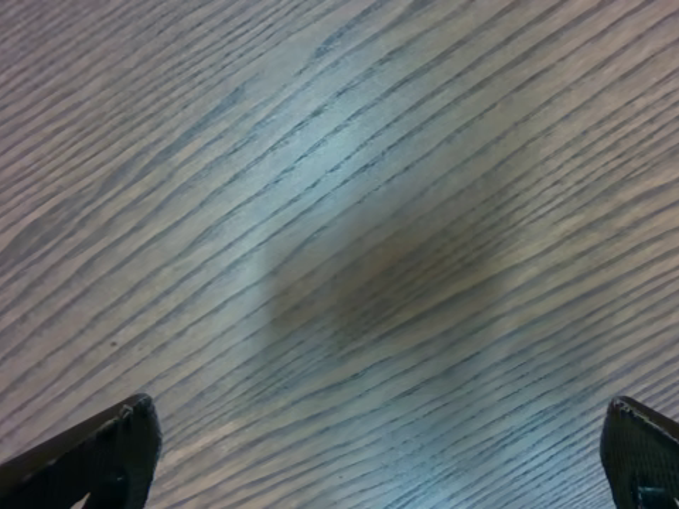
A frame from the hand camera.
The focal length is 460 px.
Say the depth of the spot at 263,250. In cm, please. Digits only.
20.1
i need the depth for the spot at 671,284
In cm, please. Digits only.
18.8
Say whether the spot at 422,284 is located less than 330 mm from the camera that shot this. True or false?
true
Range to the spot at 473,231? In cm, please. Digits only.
19.2
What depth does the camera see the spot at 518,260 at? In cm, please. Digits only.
19.2
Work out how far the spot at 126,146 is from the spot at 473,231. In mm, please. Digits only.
152
